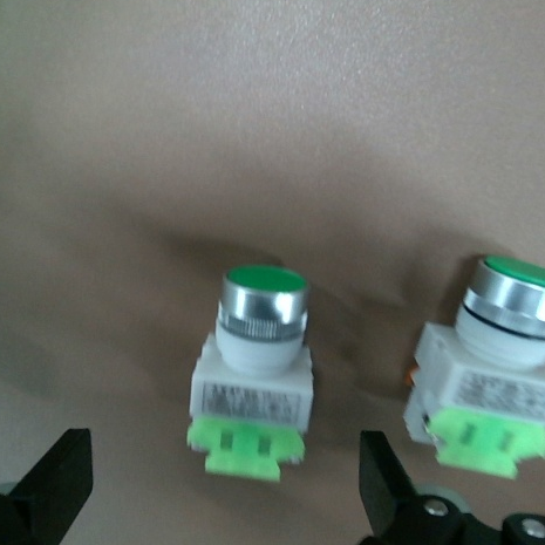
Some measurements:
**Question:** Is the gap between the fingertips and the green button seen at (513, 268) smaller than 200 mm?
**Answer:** yes

